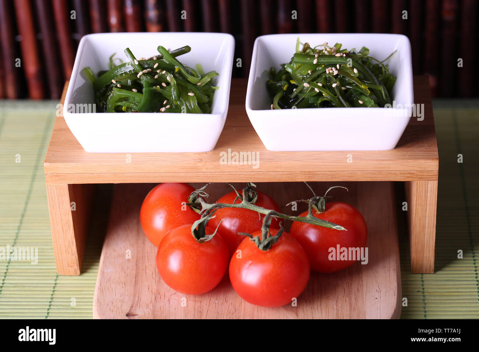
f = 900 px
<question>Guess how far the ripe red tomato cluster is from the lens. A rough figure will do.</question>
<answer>67cm</answer>
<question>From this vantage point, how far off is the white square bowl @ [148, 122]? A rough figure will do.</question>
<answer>67cm</answer>
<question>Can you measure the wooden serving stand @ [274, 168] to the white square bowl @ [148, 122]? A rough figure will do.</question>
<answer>10cm</answer>
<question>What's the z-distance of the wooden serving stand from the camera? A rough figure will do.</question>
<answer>68cm</answer>
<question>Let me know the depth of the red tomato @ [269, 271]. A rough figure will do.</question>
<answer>66cm</answer>
